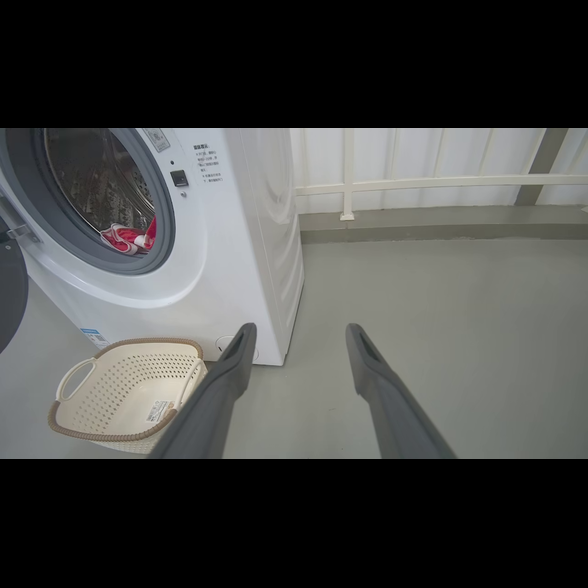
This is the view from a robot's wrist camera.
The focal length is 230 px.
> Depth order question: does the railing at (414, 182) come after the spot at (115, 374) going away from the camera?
yep
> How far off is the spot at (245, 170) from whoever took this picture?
0.328 metres
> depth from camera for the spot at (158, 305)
0.486 metres
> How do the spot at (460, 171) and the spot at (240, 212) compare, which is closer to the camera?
the spot at (240, 212)
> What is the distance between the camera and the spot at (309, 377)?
0.534 metres
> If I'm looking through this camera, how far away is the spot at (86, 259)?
0.458 metres
